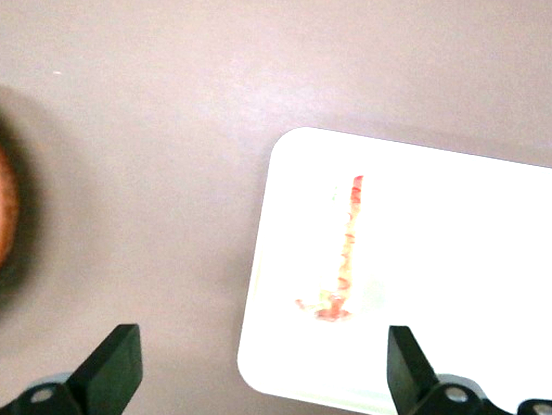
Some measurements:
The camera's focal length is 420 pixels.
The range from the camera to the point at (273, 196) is 42 centimeters.
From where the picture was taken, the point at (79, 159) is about 44 centimeters away.
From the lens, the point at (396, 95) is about 40 centimeters away.
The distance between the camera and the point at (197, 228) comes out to 43 centimeters.
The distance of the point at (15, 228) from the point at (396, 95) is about 42 centimeters.
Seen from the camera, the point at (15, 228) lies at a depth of 46 centimeters.
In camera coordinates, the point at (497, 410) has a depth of 10 centimeters.
